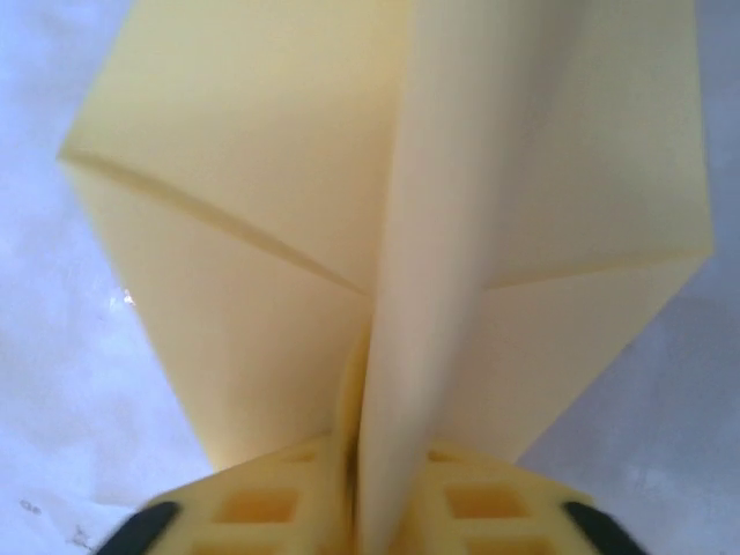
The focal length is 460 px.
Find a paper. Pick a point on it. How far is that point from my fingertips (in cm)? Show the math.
Where the fingertips would meet: pixel (373, 454), depth ≈ 9.3 cm
Paper: pixel (515, 141), depth ≈ 7.6 cm
Ahead = object depth − fingertip depth = 7.6 − 9.3 = -1.7 cm
Right of the fingertips ≈ 2.4 cm
Down from the fingertips ≈ -5.9 cm
Straight-line distance = √(ahead² + right² + down²) = √((-1.7)² + 2.4² + (-5.9)²) = 6.6 cm
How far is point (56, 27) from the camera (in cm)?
7.8
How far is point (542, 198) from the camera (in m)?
0.077
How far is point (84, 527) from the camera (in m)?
0.108
